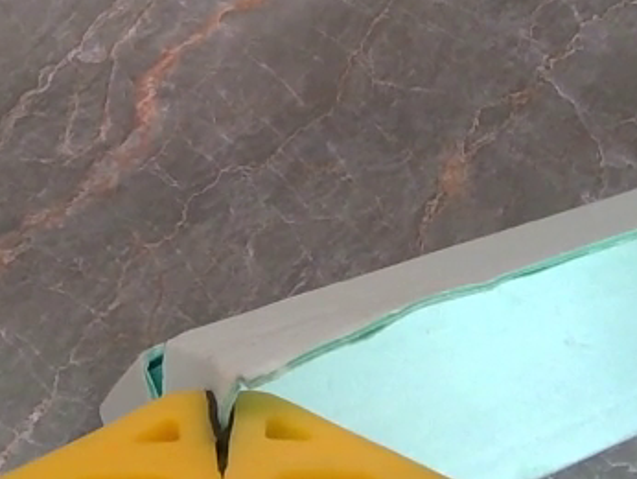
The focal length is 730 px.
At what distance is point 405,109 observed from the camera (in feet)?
0.90

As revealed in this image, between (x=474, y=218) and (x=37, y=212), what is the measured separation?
15.1cm

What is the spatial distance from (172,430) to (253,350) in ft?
0.05

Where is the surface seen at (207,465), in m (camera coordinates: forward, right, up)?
(0.073, -0.011, -0.022)

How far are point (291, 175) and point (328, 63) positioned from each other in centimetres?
4.8

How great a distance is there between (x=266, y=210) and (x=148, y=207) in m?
0.04

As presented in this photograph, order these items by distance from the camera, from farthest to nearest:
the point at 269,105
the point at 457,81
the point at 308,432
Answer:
the point at 457,81 > the point at 269,105 > the point at 308,432

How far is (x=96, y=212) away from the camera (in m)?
0.23

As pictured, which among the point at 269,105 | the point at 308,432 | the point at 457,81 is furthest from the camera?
the point at 457,81

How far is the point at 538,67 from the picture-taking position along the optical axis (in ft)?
0.96

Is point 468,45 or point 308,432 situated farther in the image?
point 468,45

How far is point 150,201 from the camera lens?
23.8cm

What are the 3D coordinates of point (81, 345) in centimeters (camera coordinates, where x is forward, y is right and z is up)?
(22.0, -7.3, -3.3)

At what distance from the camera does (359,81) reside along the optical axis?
0.27 m

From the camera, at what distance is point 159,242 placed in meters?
0.23

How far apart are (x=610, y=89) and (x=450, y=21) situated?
0.226ft

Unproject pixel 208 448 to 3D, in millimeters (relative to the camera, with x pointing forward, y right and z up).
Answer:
(76, -11, -21)

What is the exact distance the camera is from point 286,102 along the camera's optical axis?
0.856 ft

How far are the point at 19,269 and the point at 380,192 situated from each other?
12.5 cm

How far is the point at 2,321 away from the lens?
0.705 feet

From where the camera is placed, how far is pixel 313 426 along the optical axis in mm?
83

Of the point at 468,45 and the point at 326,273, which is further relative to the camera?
the point at 468,45

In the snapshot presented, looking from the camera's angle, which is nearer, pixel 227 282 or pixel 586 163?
pixel 227 282
